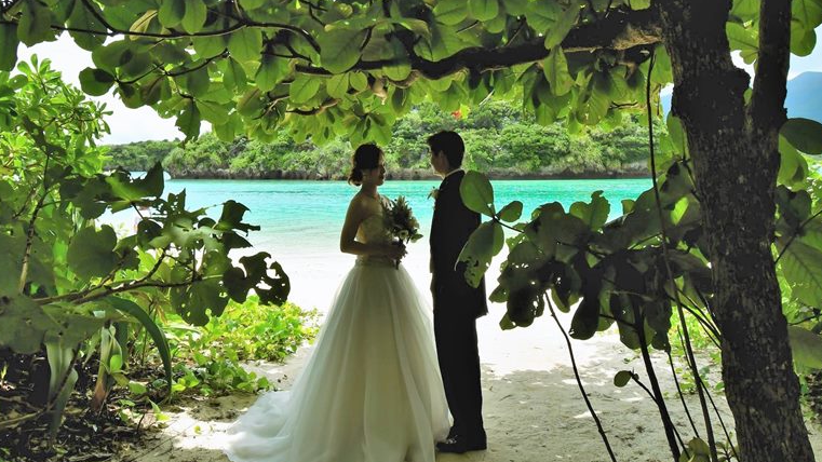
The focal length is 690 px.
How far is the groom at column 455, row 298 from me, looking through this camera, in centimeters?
roughly 369.4cm
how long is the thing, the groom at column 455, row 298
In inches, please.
roughly 67.6in
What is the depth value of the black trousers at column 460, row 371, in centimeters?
roughly 368.2cm
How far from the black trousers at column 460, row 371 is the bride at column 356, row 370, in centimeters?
roughly 55.4cm
